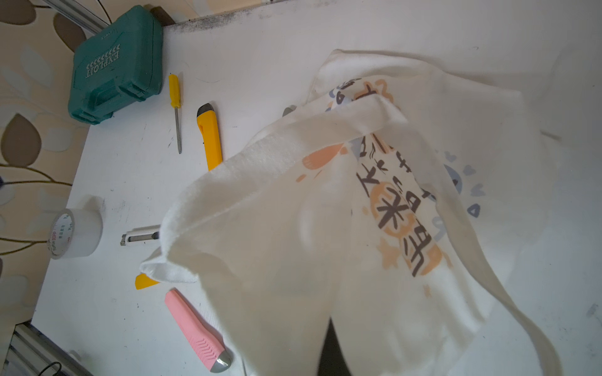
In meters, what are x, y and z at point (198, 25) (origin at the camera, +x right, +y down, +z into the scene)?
(-0.231, -0.322, 0.457)

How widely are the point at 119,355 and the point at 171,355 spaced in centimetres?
12.6

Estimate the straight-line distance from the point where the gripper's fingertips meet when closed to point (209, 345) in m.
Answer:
0.308

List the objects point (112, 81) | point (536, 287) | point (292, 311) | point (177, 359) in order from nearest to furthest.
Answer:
1. point (292, 311)
2. point (536, 287)
3. point (177, 359)
4. point (112, 81)

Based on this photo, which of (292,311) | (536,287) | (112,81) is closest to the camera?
(292,311)

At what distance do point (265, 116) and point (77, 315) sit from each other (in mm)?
543

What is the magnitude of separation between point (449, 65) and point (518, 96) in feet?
0.271

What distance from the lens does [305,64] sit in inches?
13.70

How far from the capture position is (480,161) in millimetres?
234

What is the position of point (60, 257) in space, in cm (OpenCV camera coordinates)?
(-48.8, 13.6, 42.1)

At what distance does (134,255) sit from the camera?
40.7 cm

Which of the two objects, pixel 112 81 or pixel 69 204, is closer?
pixel 112 81

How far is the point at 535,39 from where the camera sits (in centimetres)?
24.5

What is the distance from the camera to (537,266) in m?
0.212

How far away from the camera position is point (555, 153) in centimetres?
22.0

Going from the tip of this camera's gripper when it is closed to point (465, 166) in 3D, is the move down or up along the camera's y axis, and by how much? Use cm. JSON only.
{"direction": "up", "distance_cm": 6.9}

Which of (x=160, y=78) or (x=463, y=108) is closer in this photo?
(x=463, y=108)

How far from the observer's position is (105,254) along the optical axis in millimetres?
436

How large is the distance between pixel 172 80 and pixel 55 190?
16.94 inches

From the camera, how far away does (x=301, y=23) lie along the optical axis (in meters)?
0.366

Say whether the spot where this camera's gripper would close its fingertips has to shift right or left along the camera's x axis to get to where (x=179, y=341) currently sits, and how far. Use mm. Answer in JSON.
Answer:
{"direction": "left", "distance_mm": 204}

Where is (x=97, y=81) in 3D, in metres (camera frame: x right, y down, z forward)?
(-0.453, -0.209, 0.460)

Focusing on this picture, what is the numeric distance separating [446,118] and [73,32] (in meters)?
0.862

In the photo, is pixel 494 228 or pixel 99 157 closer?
pixel 494 228

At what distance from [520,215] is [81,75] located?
83.3 centimetres

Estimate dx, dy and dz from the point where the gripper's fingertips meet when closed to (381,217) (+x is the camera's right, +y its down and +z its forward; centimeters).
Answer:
(7.8, -1.9, 12.4)

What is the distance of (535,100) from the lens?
235mm
